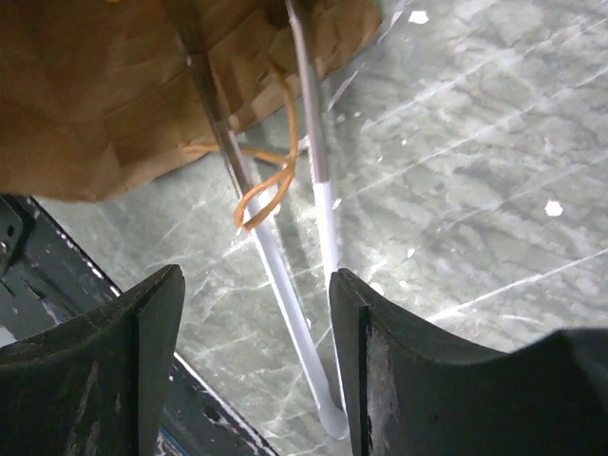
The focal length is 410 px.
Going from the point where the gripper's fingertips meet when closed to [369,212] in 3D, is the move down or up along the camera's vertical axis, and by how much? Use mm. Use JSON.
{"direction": "up", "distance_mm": 27}

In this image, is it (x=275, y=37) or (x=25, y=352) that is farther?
(x=275, y=37)

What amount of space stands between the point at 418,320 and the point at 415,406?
0.04 m

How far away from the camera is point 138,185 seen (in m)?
0.27

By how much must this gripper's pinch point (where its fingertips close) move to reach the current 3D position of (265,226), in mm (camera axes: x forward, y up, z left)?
(101, 19, 6)

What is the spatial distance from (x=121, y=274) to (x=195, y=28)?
0.18 meters

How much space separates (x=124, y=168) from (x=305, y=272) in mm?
134

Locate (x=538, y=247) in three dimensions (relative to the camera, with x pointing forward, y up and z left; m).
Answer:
(0.207, -0.009, -0.112)

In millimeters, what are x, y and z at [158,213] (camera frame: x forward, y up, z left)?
(274, 10, 100)

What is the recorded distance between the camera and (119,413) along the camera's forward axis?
0.08 metres

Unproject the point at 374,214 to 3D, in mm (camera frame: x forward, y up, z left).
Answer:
(228, 8, -38)

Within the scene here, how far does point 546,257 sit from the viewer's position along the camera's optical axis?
20.6 centimetres

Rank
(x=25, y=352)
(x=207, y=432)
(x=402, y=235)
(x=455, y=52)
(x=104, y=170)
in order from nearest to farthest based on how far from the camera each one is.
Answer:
(x=25, y=352), (x=455, y=52), (x=402, y=235), (x=104, y=170), (x=207, y=432)

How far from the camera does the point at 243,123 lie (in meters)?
0.24

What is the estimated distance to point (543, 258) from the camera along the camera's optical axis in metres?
0.21

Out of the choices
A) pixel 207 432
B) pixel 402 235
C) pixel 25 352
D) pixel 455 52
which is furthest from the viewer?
pixel 207 432

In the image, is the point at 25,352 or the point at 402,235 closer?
the point at 25,352

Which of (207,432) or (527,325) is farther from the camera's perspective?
(207,432)

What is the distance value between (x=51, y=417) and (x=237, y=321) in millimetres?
213

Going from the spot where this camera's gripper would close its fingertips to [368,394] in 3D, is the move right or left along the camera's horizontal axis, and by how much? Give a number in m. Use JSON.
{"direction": "right", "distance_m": 0.031}

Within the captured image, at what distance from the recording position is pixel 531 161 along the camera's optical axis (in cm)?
20.1

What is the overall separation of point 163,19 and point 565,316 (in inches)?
10.49

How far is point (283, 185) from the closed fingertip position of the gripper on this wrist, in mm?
98

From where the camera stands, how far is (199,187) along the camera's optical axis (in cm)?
26.0

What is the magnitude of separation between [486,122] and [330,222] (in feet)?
0.30

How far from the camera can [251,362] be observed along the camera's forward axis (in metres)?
0.27

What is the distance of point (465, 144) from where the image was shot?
209mm
